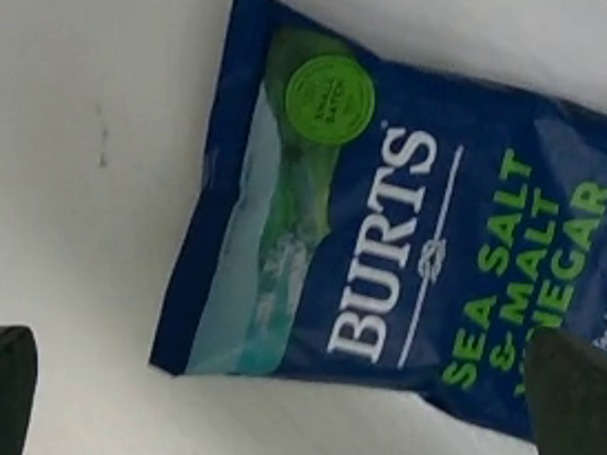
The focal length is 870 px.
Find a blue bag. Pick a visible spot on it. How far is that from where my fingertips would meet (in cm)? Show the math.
Where the fingertips would meet: pixel (275, 347), depth ~ 14.9 cm
Blue bag: pixel (402, 218), depth ~ 29.4 cm
Forward = object depth - fingertip depth = 29.4 - 14.9 = 14.5 cm
Right of the fingertips ~ 4.1 cm
Down from the fingertips ~ -2.4 cm
Straight-line distance = sqrt(forward**2 + right**2 + down**2) = sqrt(14.5**2 + 4.1**2 + (-2.4)**2) = 15.3 cm
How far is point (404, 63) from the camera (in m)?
0.296
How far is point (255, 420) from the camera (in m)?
0.343
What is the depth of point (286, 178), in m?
0.292
